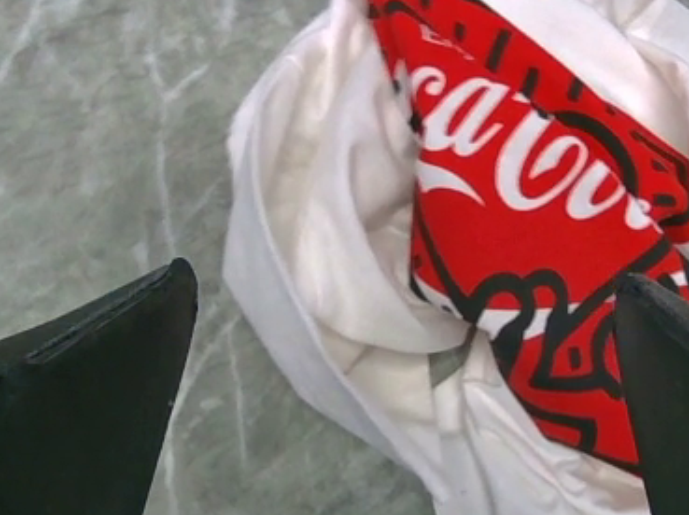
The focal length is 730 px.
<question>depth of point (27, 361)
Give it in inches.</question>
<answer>3.9</answer>
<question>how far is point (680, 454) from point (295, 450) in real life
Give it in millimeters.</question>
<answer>241</answer>
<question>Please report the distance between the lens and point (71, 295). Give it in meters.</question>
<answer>0.327</answer>
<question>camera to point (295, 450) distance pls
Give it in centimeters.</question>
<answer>33.0</answer>
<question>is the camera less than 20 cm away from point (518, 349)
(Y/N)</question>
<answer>N</answer>
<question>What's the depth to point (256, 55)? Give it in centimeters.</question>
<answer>37.3</answer>
